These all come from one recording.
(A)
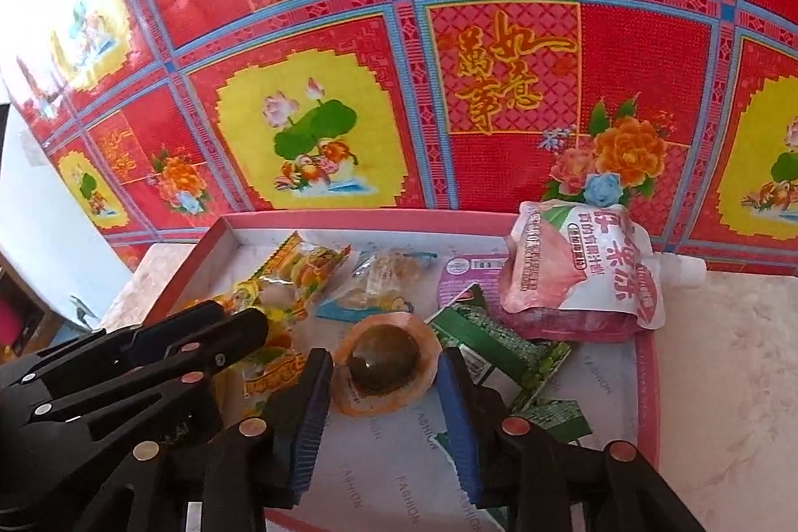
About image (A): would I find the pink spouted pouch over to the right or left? right
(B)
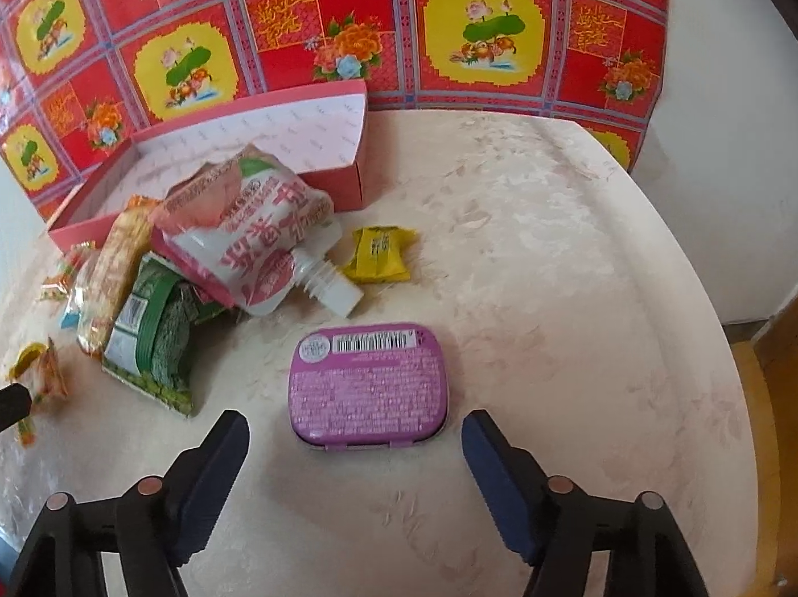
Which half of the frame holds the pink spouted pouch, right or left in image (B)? left
